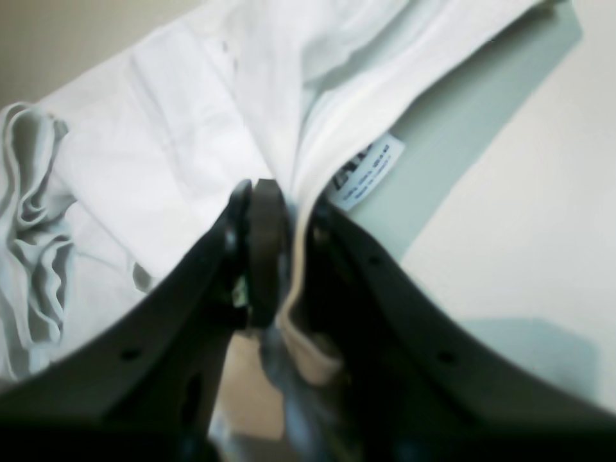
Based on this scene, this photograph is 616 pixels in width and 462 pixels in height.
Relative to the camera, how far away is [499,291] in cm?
13.2

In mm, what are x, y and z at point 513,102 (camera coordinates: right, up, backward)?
(74, 46, -131)

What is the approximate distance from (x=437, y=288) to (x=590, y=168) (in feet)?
0.209

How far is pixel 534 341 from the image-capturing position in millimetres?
126

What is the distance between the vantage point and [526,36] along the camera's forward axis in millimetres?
130

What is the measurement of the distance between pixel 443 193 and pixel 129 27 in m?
0.253

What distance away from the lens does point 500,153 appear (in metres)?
0.132

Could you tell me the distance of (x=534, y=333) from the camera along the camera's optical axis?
0.126 metres

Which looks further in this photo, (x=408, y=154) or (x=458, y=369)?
(x=408, y=154)

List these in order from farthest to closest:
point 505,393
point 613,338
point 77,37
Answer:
point 77,37, point 613,338, point 505,393

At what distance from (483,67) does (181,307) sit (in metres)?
0.136

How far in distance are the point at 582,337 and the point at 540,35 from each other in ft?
0.341

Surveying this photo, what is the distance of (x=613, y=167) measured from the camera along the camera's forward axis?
117mm

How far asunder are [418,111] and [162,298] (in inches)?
4.80

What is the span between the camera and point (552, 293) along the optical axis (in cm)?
12.4

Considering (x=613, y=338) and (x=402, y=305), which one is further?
(x=613, y=338)

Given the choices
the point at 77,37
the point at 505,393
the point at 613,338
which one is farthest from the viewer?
the point at 77,37

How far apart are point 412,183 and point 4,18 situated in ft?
1.645

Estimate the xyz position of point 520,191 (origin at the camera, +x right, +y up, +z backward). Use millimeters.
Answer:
(75, 14, -129)

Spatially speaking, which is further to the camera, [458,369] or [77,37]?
[77,37]

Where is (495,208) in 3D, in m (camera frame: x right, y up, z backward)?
(0.068, 0.008, -0.133)

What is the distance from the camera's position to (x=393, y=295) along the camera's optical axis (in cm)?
7.3

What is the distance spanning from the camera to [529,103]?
5.07 inches
